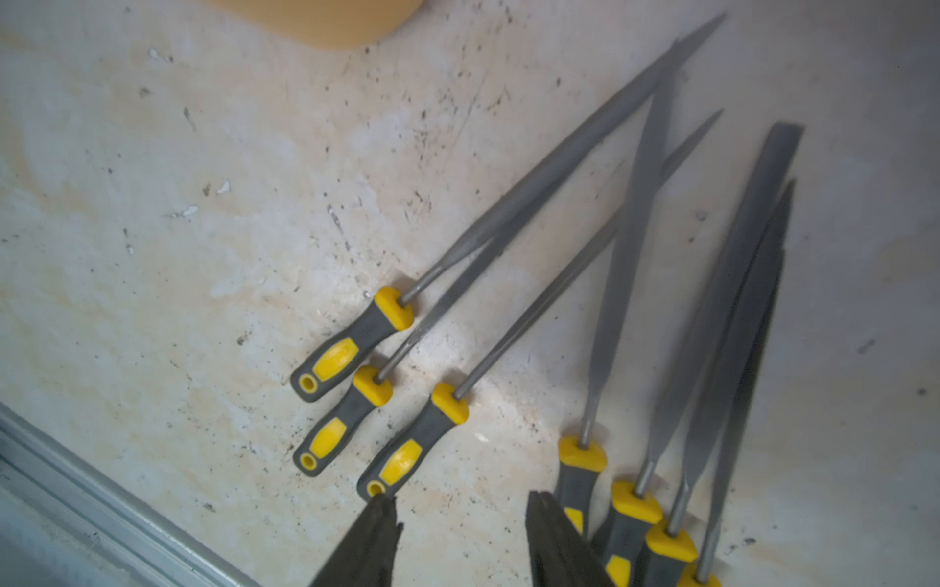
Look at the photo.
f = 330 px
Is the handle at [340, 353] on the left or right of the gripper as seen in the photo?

Easy: left.

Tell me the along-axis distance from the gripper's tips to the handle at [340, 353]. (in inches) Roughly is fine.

2 in or so.

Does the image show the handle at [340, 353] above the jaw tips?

Yes.

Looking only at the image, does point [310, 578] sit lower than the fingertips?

Yes.

